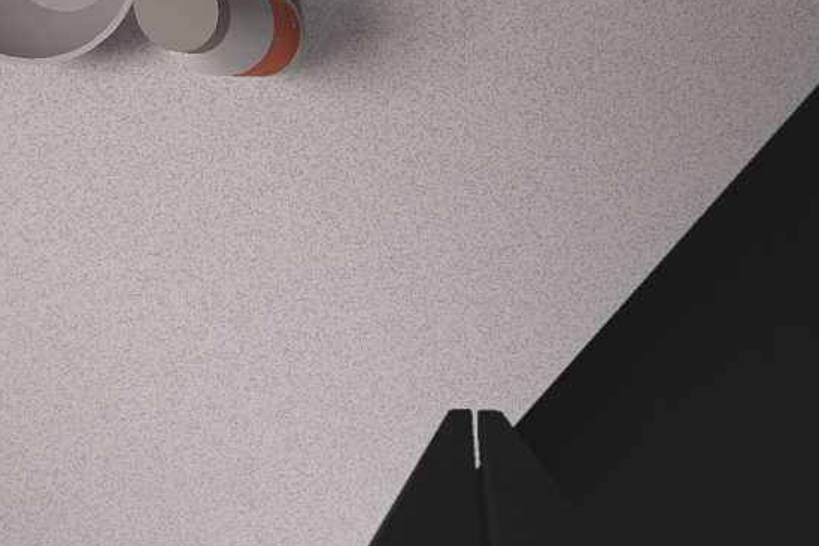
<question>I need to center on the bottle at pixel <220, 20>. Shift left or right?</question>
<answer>left</answer>
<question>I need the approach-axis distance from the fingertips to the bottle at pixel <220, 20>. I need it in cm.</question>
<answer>about 12.1cm</answer>
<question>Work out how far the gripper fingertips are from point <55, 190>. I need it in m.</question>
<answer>about 0.323m</answer>
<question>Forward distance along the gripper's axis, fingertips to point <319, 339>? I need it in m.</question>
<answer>about 0.223m</answer>
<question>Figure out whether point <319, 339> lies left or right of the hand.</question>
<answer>left</answer>
